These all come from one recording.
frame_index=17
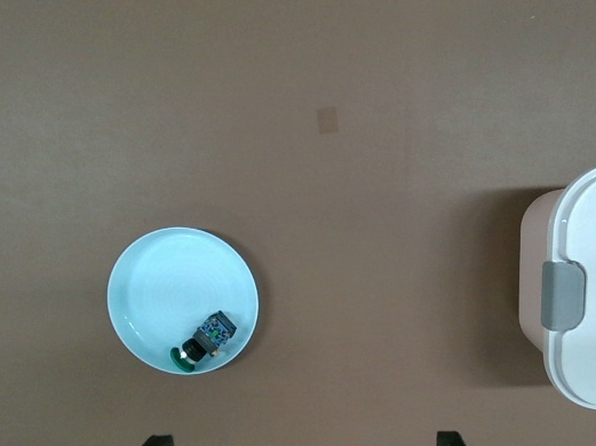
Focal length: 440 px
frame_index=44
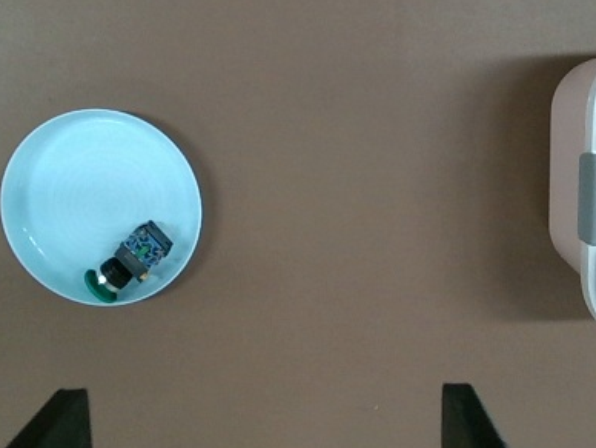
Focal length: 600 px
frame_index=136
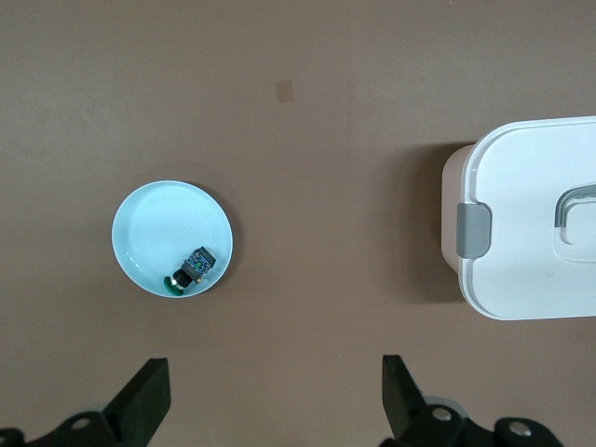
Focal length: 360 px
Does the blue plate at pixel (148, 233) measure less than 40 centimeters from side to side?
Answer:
yes
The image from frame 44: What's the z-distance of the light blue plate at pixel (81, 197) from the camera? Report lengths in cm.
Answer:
55.9 centimeters
